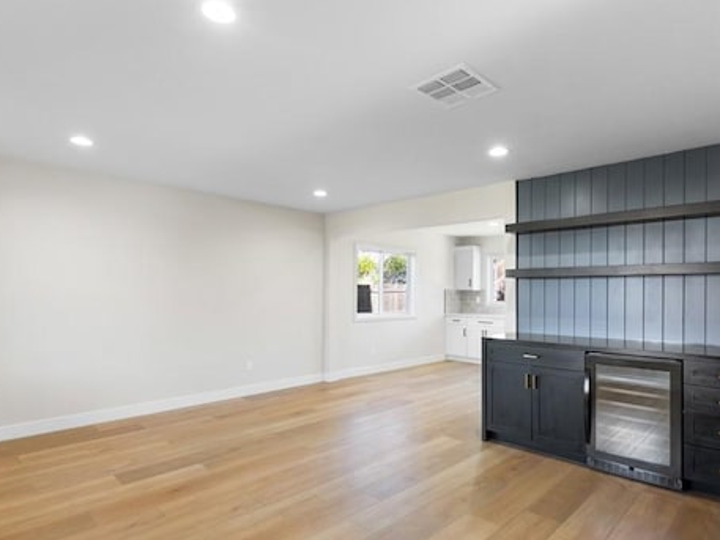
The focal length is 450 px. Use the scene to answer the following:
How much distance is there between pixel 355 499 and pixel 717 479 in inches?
91.3

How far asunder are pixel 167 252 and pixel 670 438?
492 centimetres

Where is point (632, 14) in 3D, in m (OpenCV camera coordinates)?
(1.13, -1.05, 1.89)

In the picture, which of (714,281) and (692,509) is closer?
(692,509)

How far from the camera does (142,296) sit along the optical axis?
487 cm

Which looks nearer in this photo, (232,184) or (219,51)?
(219,51)

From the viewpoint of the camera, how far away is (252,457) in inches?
138

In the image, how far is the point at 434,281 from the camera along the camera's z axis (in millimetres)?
8385

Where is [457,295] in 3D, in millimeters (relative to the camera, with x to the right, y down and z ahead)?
(1935, 512, 8797)

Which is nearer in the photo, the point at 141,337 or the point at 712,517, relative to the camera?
the point at 712,517

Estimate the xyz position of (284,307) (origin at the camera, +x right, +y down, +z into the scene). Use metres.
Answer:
(-1.01, 0.53, 6.14)

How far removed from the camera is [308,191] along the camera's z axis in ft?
17.2

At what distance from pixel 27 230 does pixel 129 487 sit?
103 inches

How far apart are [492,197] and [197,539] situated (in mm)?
3958

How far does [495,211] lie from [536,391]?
77.0 inches

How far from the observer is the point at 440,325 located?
847 cm

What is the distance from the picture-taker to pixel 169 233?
510cm

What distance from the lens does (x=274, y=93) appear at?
275 cm

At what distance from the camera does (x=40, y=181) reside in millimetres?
4326

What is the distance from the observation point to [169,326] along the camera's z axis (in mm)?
5043

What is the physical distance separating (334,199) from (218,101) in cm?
279

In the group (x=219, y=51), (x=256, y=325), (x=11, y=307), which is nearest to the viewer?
(x=219, y=51)

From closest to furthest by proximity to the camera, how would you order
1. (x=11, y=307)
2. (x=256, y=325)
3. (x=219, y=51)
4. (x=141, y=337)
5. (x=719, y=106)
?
1. (x=219, y=51)
2. (x=719, y=106)
3. (x=11, y=307)
4. (x=141, y=337)
5. (x=256, y=325)
